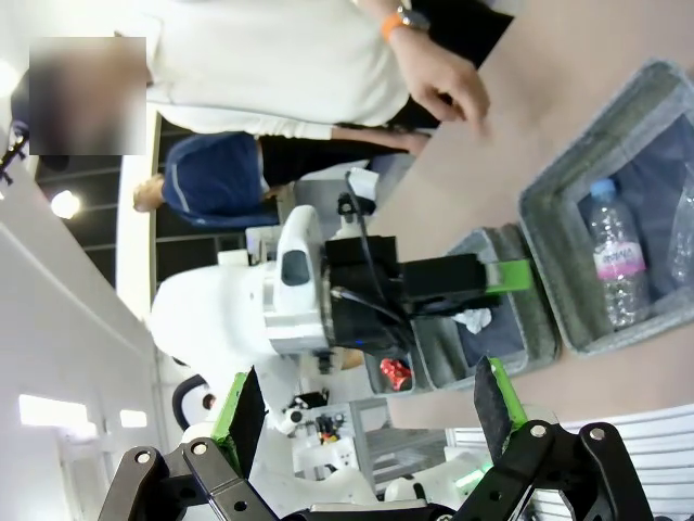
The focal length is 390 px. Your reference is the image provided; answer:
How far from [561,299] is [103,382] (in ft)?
12.352

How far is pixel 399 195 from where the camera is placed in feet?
3.198

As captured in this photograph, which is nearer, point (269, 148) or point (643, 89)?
point (643, 89)

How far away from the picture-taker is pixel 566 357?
505 millimetres

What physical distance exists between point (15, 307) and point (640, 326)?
104.37 inches

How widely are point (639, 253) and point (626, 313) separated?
0.237 feet

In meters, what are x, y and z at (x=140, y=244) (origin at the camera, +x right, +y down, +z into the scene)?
(-3.348, -0.411, 5.934)

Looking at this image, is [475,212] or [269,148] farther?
[269,148]

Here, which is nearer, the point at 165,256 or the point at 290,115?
the point at 290,115

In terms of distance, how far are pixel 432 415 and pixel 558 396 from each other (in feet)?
1.418

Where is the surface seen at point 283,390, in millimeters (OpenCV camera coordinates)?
(-59, 118, 375)

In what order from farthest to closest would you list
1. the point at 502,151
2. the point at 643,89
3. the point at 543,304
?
the point at 502,151 > the point at 543,304 > the point at 643,89

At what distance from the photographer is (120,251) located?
5.792 metres

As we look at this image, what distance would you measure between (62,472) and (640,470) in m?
2.786

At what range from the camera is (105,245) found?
5.680 m

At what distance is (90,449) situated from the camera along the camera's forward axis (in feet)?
7.713

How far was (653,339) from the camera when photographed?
361 millimetres

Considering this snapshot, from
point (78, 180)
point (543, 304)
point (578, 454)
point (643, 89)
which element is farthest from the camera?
point (78, 180)

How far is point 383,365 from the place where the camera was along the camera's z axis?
40.87 inches

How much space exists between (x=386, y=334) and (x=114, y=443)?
365.5 centimetres

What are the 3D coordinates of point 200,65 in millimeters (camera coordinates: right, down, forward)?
(-266, -376, 632)

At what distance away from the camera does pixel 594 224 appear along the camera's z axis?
411 millimetres

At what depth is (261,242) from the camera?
15.983 feet
